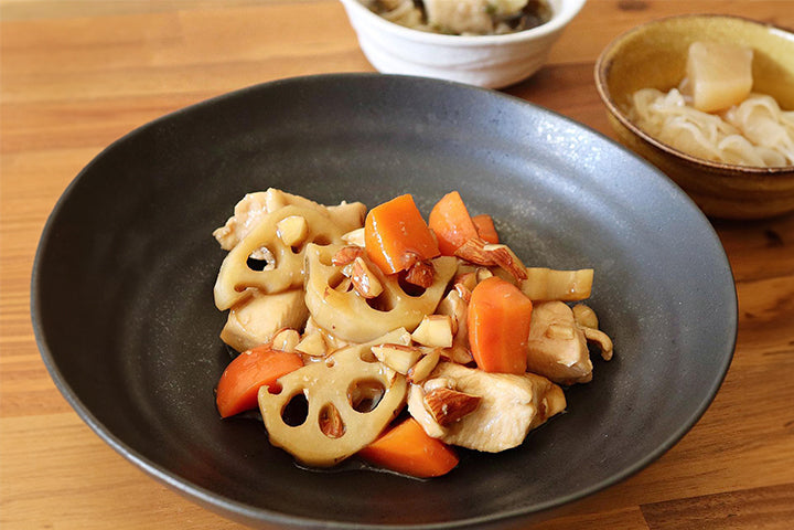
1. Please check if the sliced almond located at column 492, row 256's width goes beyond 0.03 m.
No.
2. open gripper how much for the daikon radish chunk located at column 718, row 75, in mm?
28 mm.
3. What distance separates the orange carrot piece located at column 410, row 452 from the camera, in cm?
33.7 cm.
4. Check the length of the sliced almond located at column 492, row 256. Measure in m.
0.023 m.
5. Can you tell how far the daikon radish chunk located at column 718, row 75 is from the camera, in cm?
46.7 cm.
